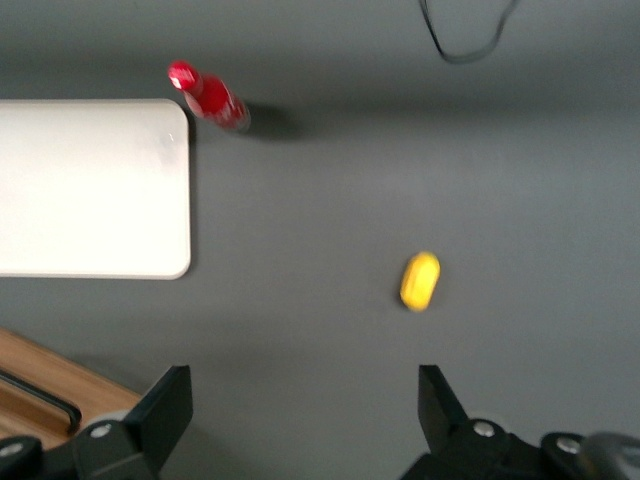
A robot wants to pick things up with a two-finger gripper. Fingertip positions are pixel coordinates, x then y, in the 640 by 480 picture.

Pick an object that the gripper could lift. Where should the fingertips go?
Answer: [[395, 276], [433, 297]]

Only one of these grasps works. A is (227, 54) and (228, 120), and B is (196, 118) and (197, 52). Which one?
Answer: B

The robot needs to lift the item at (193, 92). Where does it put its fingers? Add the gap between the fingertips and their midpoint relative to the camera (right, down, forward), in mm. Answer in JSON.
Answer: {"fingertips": [[193, 120], [201, 51]], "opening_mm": 76, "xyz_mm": [-142, -172, 427]}

